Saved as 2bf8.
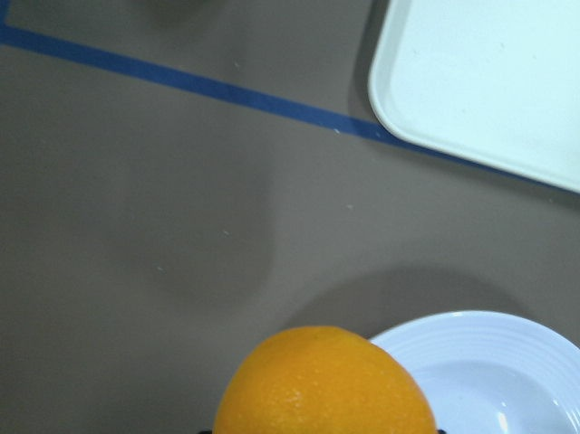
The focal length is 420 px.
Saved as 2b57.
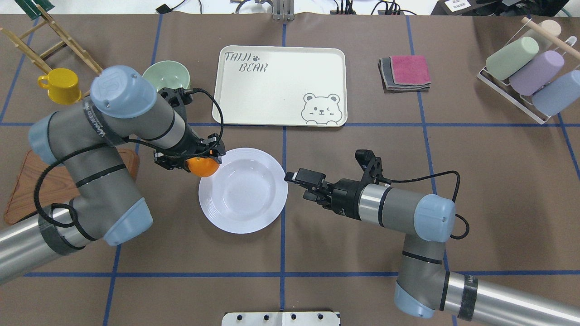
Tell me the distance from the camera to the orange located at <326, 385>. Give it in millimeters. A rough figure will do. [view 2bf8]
139 mm
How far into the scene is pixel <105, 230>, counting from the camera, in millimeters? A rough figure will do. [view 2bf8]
229 mm
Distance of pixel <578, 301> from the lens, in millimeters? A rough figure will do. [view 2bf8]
273 mm
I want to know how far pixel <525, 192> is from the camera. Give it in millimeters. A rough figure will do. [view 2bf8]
264 mm
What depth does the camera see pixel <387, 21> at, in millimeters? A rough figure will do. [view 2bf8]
237 mm
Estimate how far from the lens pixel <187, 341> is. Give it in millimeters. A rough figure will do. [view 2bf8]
238 mm
